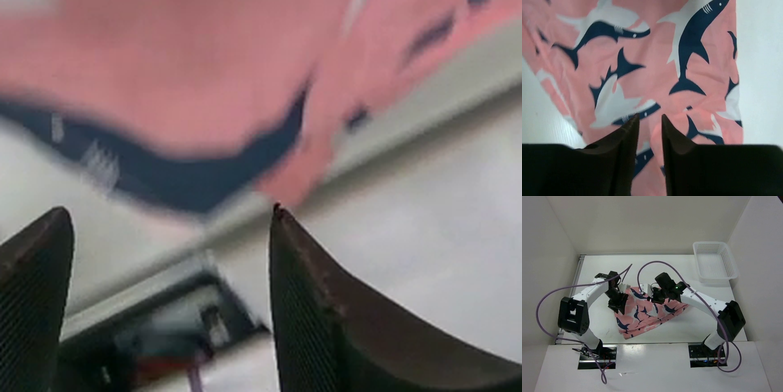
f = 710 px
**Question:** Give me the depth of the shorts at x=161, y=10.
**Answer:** Its depth is about 201 millimeters.

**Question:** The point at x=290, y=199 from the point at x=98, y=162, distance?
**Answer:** Estimated: 103 millimeters.

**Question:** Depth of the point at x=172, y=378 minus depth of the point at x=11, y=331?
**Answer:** It's 328 millimeters farther away.

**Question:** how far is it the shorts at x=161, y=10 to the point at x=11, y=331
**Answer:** Estimated: 127 millimeters.

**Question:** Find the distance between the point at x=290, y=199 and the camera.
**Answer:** Roughly 316 millimeters.

